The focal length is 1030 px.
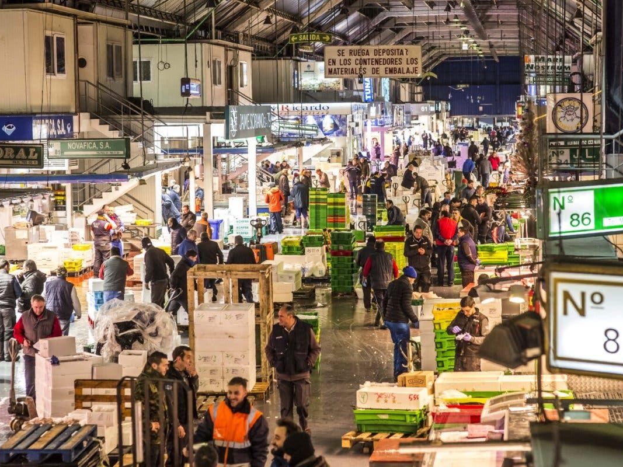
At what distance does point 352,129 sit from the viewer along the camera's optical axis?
3958cm

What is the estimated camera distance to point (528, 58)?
29.2 meters

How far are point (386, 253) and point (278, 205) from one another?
33.4ft

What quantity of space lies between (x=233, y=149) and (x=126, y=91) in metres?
4.40

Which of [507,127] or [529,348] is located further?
[507,127]

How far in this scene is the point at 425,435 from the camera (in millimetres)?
9720

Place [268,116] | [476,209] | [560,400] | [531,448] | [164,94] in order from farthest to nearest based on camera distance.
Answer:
1. [164,94]
2. [268,116]
3. [476,209]
4. [560,400]
5. [531,448]

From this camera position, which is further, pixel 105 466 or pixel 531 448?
pixel 105 466

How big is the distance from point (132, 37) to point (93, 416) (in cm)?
2188

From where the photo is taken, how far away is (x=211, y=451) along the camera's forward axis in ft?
21.8

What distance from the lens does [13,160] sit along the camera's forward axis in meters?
16.3

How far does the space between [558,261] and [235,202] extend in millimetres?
20768

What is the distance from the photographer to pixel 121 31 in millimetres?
27030

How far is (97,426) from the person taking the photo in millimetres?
8816

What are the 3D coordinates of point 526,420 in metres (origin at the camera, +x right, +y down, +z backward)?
(1.62, 1.41, -7.77)

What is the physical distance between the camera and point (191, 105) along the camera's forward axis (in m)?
30.8

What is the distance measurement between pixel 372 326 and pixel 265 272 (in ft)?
14.1

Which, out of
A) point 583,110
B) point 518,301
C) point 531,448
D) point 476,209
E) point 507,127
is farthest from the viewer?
point 507,127

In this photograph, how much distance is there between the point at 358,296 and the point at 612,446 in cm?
1430

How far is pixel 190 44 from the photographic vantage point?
105 ft

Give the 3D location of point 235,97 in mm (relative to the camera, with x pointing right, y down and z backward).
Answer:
(-2548, -4543, -34391)

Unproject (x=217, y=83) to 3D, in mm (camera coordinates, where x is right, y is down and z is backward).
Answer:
(-3018, -4809, -33144)

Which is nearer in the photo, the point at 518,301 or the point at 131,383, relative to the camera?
the point at 131,383
